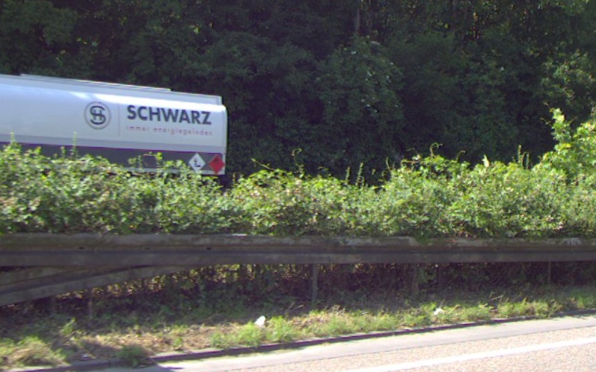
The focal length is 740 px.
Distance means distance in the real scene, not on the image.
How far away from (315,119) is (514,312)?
1957 cm

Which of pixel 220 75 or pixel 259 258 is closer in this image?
pixel 259 258

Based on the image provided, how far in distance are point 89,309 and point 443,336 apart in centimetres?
340

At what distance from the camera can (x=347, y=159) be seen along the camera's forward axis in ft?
92.8

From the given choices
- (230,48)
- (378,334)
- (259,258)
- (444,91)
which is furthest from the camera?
(444,91)

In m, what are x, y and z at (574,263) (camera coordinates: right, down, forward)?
(3.90, 1.05, 10.73)

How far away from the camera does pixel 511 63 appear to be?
34.5 metres

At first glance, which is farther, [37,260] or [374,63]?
[374,63]

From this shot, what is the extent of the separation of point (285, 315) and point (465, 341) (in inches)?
69.0

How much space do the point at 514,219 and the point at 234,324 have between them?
14.3 feet

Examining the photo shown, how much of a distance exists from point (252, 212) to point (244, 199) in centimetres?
27

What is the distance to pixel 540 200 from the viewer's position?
10.1 meters

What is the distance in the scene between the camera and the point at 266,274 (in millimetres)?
8065

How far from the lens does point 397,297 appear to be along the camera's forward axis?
27.9 feet

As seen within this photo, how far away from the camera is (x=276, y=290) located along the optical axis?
323 inches

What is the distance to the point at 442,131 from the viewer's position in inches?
1260

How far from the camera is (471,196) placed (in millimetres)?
9669

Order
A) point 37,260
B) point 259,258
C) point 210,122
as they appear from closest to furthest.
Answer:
point 37,260
point 259,258
point 210,122

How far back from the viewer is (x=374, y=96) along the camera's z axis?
28.4 meters

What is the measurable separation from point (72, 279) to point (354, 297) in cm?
314

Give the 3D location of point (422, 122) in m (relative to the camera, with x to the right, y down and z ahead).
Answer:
(5.08, -2.51, 30.78)

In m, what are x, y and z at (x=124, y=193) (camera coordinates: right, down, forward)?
(-1.75, 0.08, 7.32)
